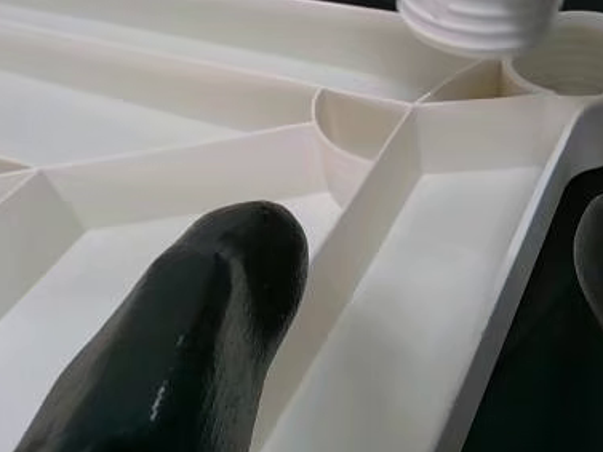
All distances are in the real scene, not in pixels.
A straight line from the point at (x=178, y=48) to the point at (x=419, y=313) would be 18.2 centimeters long.
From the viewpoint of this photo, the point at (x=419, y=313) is 15.8 centimeters away.
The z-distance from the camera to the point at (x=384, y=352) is 15.2 centimeters.
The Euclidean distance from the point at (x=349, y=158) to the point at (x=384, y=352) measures 6.9 centimeters.
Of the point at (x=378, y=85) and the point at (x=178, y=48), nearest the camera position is the point at (x=378, y=85).
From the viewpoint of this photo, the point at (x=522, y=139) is 18.8 centimeters away.
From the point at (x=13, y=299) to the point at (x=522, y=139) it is 15.6 centimeters.
